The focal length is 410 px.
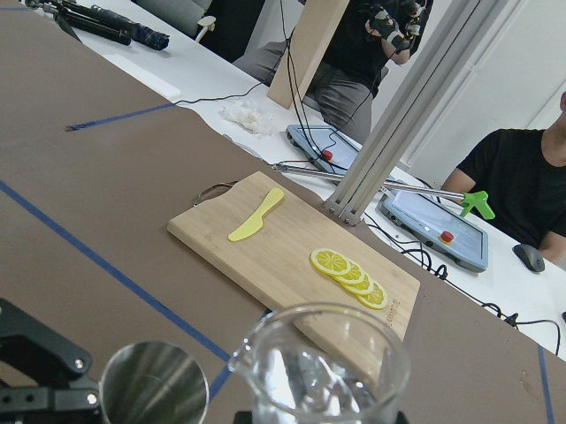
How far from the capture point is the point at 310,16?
123.3 centimetres

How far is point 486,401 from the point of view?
53.7 centimetres

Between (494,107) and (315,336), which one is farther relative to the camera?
(494,107)

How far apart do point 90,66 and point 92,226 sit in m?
0.454

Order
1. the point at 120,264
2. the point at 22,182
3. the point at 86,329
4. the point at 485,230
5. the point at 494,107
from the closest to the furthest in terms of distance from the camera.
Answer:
the point at 86,329 < the point at 120,264 < the point at 22,182 < the point at 485,230 < the point at 494,107

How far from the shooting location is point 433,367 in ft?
1.781

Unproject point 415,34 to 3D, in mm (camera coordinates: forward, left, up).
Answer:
(1185, -380, 510)

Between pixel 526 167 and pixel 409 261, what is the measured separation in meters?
1.014

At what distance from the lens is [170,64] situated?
1.247 meters

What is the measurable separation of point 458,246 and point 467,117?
5.191 ft

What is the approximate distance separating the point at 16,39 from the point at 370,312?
2.588 ft

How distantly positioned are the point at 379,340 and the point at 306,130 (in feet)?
3.647

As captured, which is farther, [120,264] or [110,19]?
[110,19]

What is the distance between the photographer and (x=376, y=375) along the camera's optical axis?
12.7 centimetres

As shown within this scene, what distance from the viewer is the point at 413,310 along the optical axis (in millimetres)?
622

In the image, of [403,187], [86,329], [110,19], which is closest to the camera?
[86,329]

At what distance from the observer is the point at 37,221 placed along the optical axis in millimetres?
457

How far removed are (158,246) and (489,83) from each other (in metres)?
2.283

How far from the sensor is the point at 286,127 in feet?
4.059

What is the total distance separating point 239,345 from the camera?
441 millimetres

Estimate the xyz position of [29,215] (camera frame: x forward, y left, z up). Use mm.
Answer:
(458, 285, -6)

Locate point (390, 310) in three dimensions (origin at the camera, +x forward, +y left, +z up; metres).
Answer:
(0.569, -0.148, -0.139)

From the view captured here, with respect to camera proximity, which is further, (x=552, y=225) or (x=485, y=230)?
(x=552, y=225)
